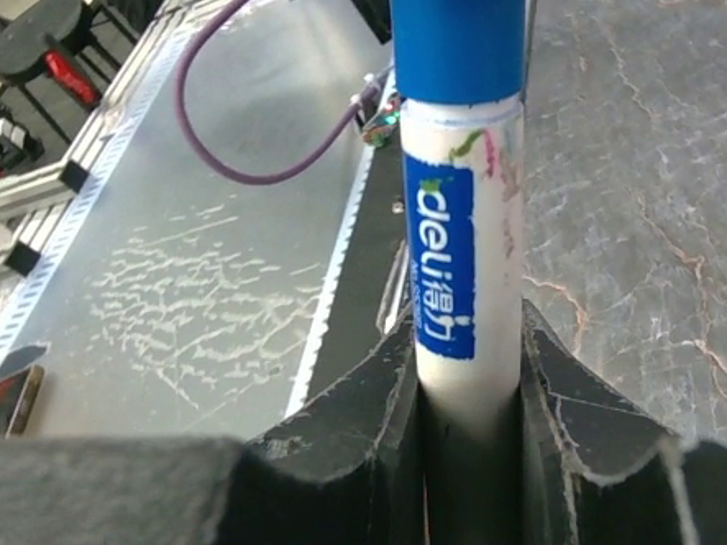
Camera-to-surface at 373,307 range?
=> ~44.7 cm
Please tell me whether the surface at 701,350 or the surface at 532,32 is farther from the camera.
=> the surface at 532,32
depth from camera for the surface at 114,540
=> ~3.4 cm
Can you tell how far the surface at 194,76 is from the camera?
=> ~82.3 cm
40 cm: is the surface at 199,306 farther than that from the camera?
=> yes
